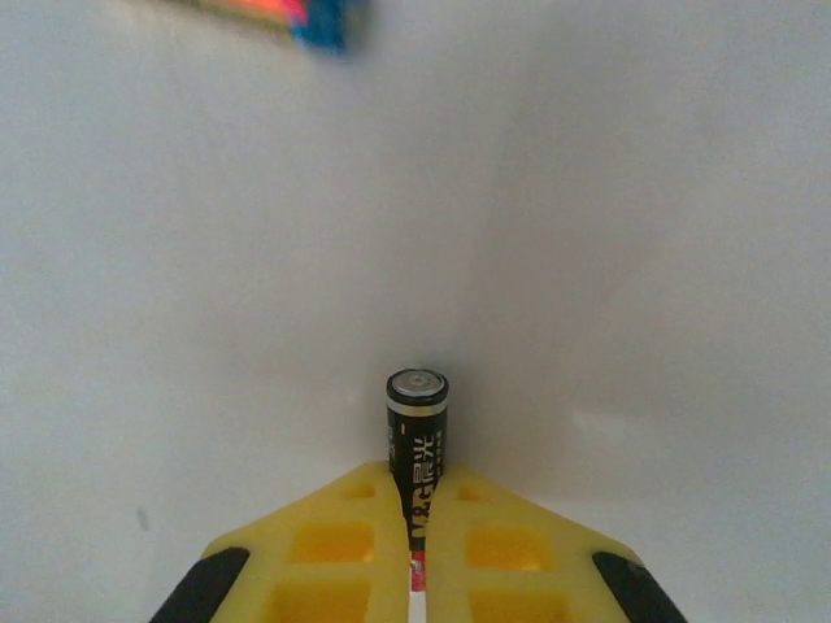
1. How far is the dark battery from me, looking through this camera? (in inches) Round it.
3 inches
